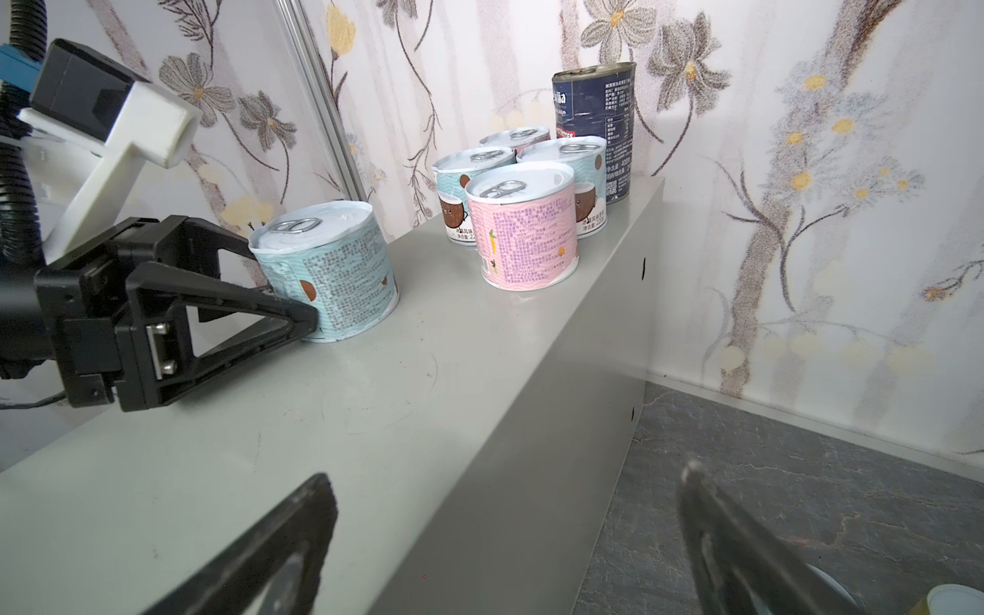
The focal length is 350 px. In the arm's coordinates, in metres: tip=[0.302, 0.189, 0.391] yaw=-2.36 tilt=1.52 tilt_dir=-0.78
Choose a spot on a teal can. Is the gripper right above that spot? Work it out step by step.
Teal can: at (319, 248)
Going straight down, the gripper lands at: (518, 565)
Offset right in the picture ≈ -0.099 m
Offset up in the picture ≈ 0.128 m
Picture right, in the arm's axes = (cos(yaw), sin(yaw)) = (cos(-2.36), sin(-2.36)) = (-0.710, -0.704)
Picture up, in the arm's axes = (-sin(yaw), cos(yaw)) = (0.704, -0.710)
Move = offset right * picture right + offset up * picture up = -0.099 * (-0.710, -0.704) + 0.128 * (0.704, -0.710) = (0.160, -0.021) m
Goal = tip + move = (0.302, 0.189) + (0.160, -0.021) = (0.462, 0.168) m
Distance to move = sqrt(0.160^2 + (-0.021)^2) = 0.161 m
Lined up (within 0.02 m)? 0.161 >= 0.02, so no
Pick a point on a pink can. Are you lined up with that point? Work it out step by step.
Pink can: at (520, 197)
Going straight down, the gripper lands at: (518, 565)
Offset right in the picture ≈ 0.017 m
Offset up in the picture ≈ 0.151 m
Picture right, in the arm's axes = (cos(yaw), sin(yaw)) = (cos(-2.36), sin(-2.36)) = (-0.710, -0.704)
Picture up, in the arm's axes = (-sin(yaw), cos(yaw)) = (0.704, -0.710)
Move = offset right * picture right + offset up * picture up = 0.017 * (-0.710, -0.704) + 0.151 * (0.704, -0.710) = (0.094, -0.119) m
Goal = tip + move = (0.302, 0.189) + (0.094, -0.119) = (0.396, 0.070) m
Distance to move = sqrt(0.094^2 + (-0.119)^2) = 0.152 m
Lined up (within 0.02 m)? 0.152 >= 0.02, so no
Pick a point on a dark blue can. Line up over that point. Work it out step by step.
Dark blue can: at (592, 93)
Going straight down, the gripper lands at: (518, 565)
Offset right in the picture ≈ 0.090 m
Offset up in the picture ≈ 0.278 m
Picture right, in the arm's axes = (cos(yaw), sin(yaw)) = (cos(-2.36), sin(-2.36)) = (-0.710, -0.704)
Picture up, in the arm's axes = (-sin(yaw), cos(yaw)) = (0.704, -0.710)
Move = offset right * picture right + offset up * picture up = 0.090 * (-0.710, -0.704) + 0.278 * (0.704, -0.710) = (0.132, -0.261) m
Goal = tip + move = (0.302, 0.189) + (0.132, -0.261) = (0.434, -0.072) m
Distance to move = sqrt(0.132^2 + (-0.261)^2) = 0.292 m
Lined up before moving (within 0.02 m)? 0.292 >= 0.02, so no
